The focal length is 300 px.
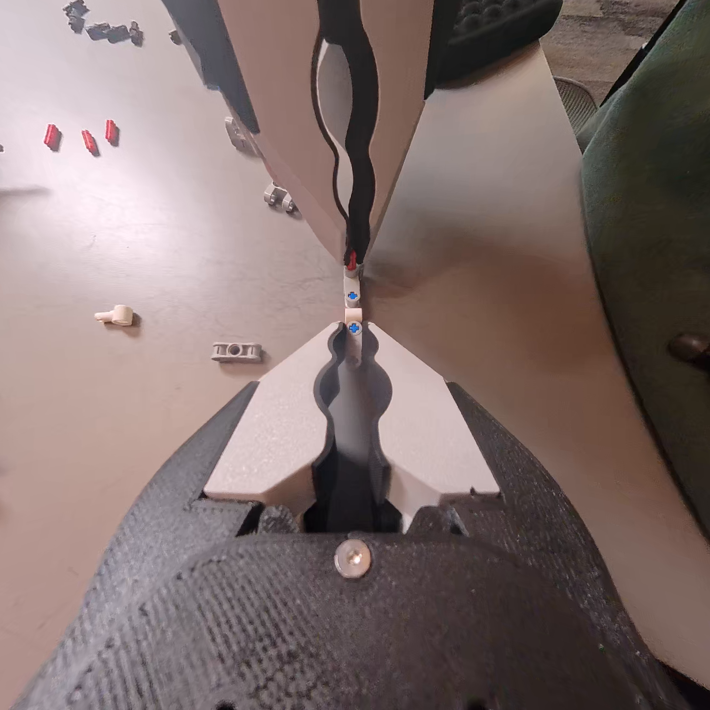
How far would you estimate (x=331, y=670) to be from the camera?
3.9 centimetres

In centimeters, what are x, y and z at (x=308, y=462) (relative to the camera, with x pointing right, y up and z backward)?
(-1.1, -2.5, -7.0)

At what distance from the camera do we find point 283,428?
0.079 metres

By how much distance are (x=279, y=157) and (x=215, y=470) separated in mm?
95

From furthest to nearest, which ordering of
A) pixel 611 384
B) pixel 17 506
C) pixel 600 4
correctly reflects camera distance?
pixel 600 4 → pixel 611 384 → pixel 17 506

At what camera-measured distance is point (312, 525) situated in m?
0.130

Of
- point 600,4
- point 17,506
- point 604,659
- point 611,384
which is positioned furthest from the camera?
point 600,4

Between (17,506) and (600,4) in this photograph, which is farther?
(600,4)

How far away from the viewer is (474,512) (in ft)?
0.199

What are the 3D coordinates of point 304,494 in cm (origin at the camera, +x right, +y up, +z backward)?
(-1.2, -3.3, -7.0)

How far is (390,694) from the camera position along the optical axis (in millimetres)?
38

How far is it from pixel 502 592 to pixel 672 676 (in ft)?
0.502

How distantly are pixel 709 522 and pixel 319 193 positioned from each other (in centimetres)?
21.7

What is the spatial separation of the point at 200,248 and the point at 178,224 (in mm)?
21

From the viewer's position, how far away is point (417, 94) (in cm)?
10.1

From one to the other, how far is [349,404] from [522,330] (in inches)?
4.12

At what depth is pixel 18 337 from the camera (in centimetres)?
14.6

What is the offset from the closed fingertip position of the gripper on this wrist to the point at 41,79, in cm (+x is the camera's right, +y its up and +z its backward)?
(-20.7, 16.8, -4.5)

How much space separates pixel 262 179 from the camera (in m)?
0.185

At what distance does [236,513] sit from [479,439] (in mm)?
60

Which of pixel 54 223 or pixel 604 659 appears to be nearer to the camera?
pixel 604 659

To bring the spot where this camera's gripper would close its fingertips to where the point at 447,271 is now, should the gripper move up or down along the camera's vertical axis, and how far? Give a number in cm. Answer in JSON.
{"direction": "up", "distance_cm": 3.5}

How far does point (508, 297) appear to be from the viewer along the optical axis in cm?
17.1

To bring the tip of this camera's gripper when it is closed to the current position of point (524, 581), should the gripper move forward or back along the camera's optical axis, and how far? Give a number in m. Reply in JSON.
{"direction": "back", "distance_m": 0.105}

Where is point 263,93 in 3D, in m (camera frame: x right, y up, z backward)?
(-0.026, 0.074, -0.084)

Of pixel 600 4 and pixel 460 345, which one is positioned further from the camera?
pixel 600 4

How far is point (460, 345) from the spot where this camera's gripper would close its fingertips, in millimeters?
58
